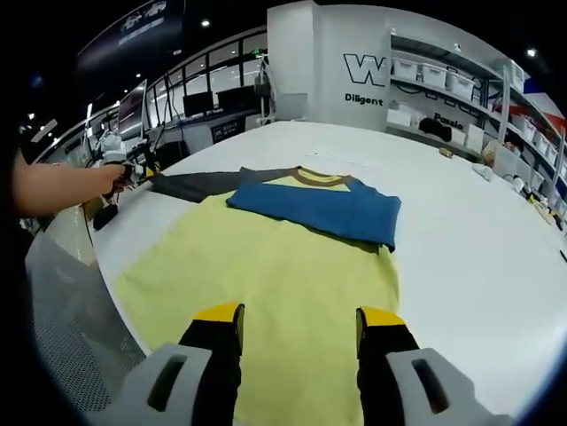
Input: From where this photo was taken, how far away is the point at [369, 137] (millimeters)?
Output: About 757 millimeters.
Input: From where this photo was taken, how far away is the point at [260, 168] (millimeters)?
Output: About 459 millimeters.
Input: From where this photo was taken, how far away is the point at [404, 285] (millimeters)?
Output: About 187 millimeters.
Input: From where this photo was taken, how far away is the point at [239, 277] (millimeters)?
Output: About 208 millimeters.
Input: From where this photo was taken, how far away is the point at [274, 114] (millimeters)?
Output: About 2232 millimeters.
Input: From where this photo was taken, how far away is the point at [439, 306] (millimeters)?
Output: About 154 millimeters.
